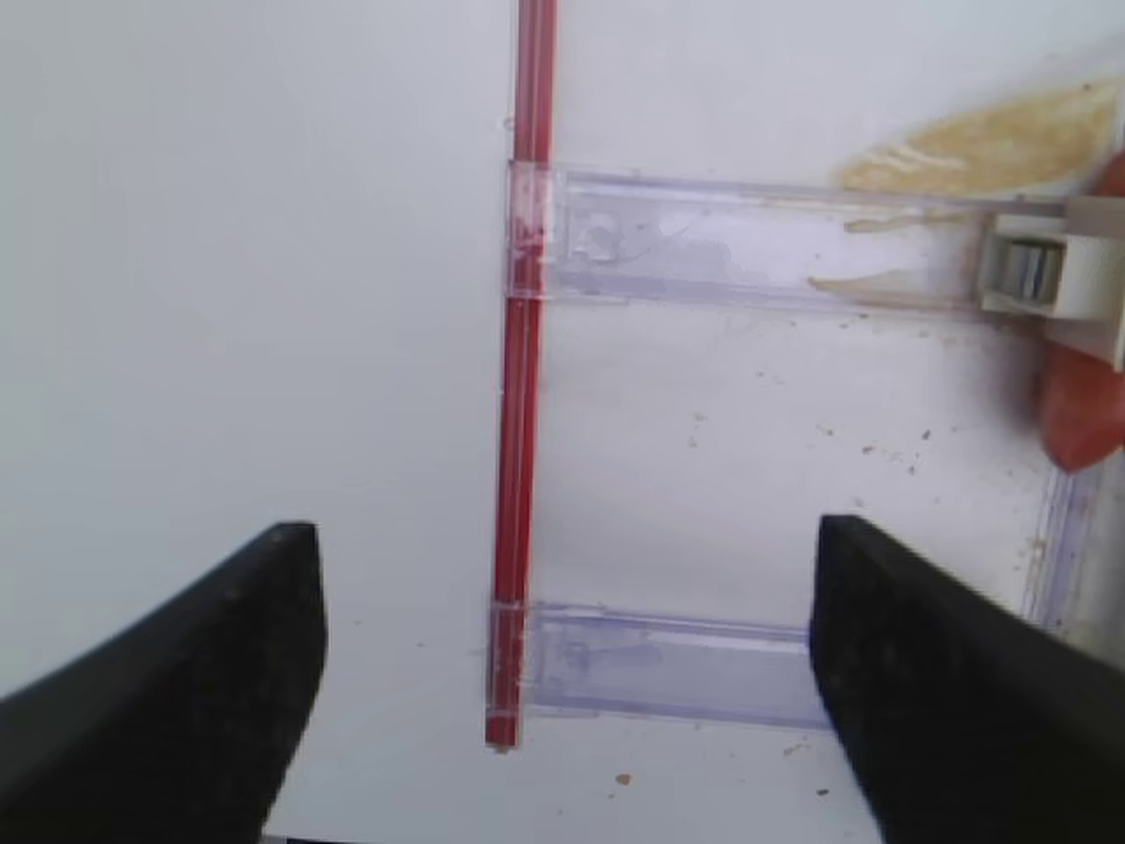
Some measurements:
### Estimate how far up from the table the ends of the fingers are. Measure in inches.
Approx. 5.6 inches

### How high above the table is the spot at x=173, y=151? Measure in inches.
Approx. 0.0 inches

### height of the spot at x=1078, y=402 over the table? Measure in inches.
Approx. 1.5 inches

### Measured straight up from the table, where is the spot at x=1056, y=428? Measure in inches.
Approx. 1.4 inches

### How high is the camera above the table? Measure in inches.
Approx. 9.9 inches

